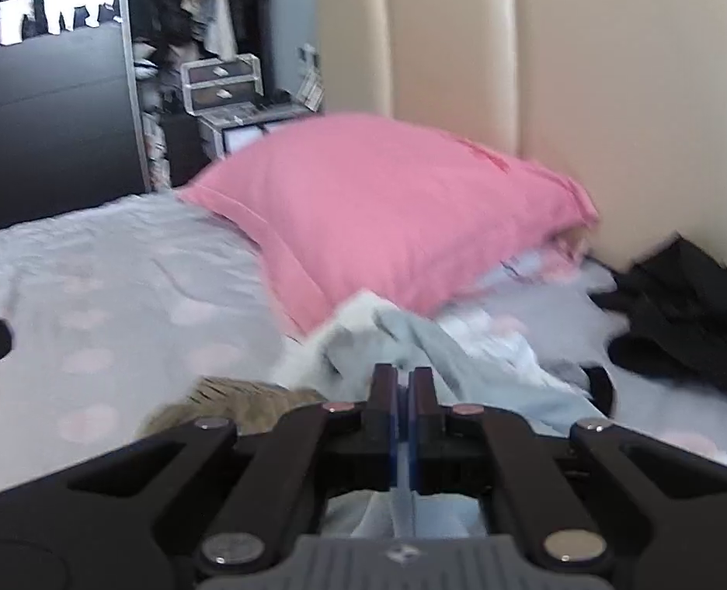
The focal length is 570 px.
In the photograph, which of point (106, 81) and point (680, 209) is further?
point (106, 81)

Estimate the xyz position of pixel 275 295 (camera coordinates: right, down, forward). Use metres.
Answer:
(-0.131, 0.001, 0.861)

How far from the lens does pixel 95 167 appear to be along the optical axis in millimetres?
2238

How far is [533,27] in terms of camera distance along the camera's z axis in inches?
31.69

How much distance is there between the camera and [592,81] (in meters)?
0.730

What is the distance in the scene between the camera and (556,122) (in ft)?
2.708

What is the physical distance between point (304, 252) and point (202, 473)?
0.742 m

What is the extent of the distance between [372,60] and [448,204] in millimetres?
703

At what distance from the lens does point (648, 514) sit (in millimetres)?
61

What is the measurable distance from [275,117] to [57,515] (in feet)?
5.929

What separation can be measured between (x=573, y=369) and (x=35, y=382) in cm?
65.5

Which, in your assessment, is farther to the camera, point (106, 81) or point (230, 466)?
point (106, 81)

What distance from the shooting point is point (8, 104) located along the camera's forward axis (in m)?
1.977

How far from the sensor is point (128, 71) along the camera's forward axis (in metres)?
2.157

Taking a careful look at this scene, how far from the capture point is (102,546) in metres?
0.057

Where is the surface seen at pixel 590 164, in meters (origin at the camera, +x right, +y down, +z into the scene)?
(0.329, -0.185, 0.785)

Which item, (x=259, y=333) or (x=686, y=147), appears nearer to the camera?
(x=686, y=147)
